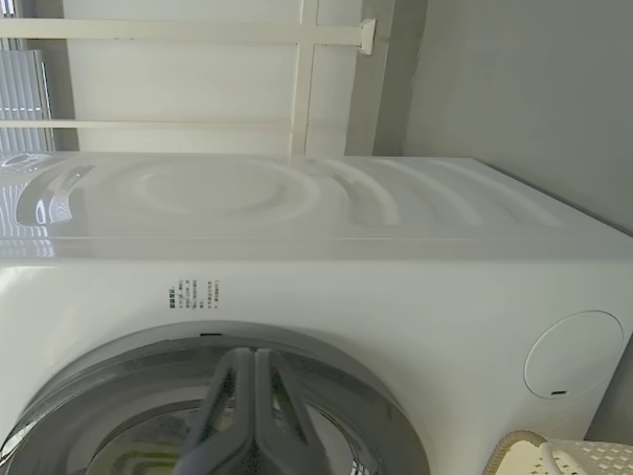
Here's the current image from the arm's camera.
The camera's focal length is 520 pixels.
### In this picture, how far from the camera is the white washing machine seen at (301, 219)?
around 54.2 cm

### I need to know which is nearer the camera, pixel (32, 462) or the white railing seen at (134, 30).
pixel (32, 462)

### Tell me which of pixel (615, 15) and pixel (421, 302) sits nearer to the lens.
pixel (421, 302)

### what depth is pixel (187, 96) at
around 114.5 cm

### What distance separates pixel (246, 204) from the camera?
around 57.2 cm

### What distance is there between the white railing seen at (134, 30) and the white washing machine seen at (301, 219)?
around 68.3 cm

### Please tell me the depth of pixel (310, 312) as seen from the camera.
around 46.2 cm

